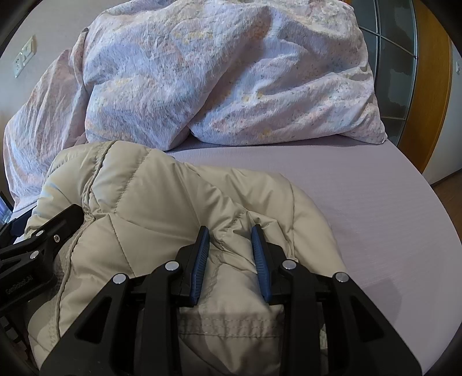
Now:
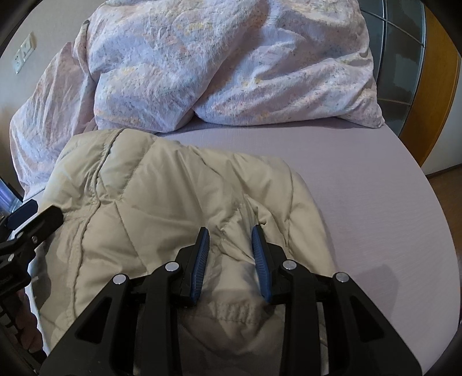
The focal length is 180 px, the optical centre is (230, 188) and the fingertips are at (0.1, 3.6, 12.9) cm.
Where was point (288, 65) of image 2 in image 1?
[291, 79]
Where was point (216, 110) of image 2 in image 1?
[214, 127]
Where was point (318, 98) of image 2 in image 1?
[322, 114]
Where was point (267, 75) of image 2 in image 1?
[270, 90]
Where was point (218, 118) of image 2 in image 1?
[215, 137]
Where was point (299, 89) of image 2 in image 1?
[303, 105]
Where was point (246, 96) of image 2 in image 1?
[247, 112]
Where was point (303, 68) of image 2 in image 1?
[306, 83]
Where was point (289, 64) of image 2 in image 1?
[292, 78]
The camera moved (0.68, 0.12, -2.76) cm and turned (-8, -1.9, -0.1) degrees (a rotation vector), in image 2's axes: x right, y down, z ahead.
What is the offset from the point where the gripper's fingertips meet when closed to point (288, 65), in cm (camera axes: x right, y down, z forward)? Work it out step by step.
Match in image 1: (291, 79)
Lens distortion: too large to triangulate
Depth ≈ 21.0 cm
Right of the camera ≈ 8.5 cm
Down from the camera ≈ -18.1 cm
From the fingertips = (right, down, depth) - fingertips = (8.5, -18.1, 21.0) - (0.1, 3.6, 12.9) = (8.4, -21.7, 8.1) cm
Is that point where the fingertips would close? no
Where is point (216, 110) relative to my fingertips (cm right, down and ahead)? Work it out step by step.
Match in image 1: (214, 127)
Lens distortion: too large to triangulate
Depth ≈ 26.5 cm
Right of the camera ≈ -2.2 cm
Down from the camera ≈ -12.4 cm
From the fingertips = (right, down, depth) - fingertips = (-2.2, -12.4, 26.5) - (0.1, 3.6, 12.9) = (-2.3, -16.0, 13.6) cm
Is that point where the fingertips would close? no
